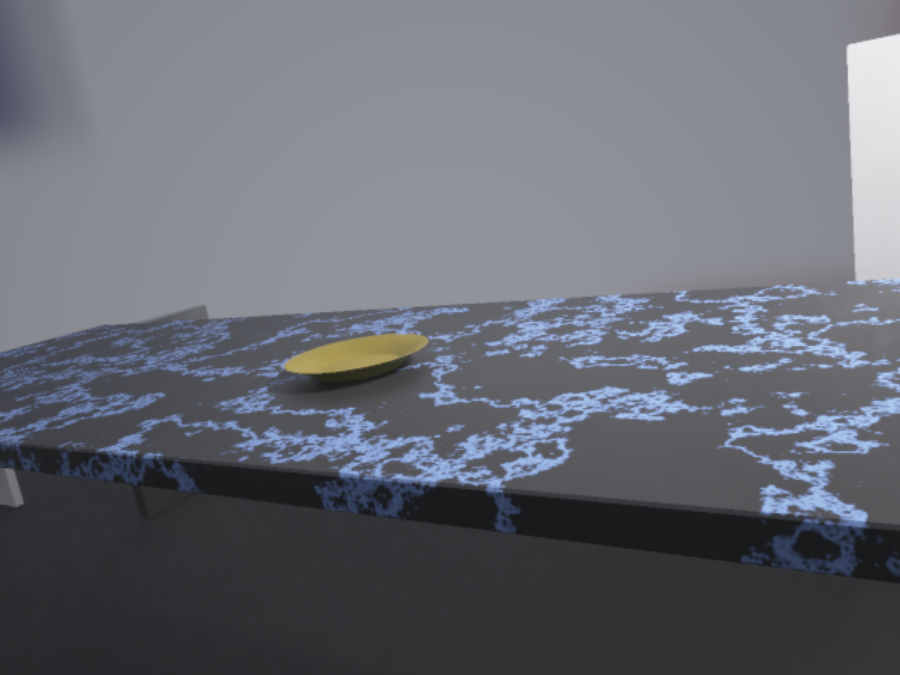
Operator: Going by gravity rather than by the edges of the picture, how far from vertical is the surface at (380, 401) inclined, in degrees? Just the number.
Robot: 90
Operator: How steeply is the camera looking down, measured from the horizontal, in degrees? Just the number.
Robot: 12
